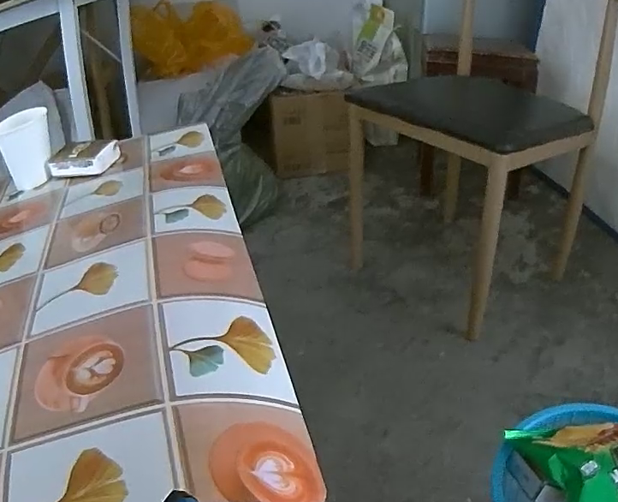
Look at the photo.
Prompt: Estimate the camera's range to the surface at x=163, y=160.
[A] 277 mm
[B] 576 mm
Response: [B] 576 mm

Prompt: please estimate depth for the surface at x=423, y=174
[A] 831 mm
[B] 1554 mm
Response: [B] 1554 mm

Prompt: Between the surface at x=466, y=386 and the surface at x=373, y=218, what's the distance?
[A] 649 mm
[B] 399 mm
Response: [A] 649 mm

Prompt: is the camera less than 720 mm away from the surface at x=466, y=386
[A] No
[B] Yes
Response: [A] No

